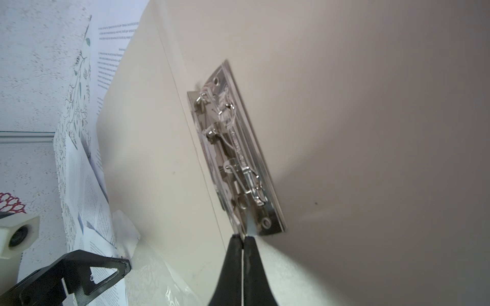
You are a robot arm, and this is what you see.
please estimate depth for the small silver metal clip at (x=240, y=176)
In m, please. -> I'd say 0.102 metres.
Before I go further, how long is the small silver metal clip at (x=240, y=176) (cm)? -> 9.5 centimetres end to end.
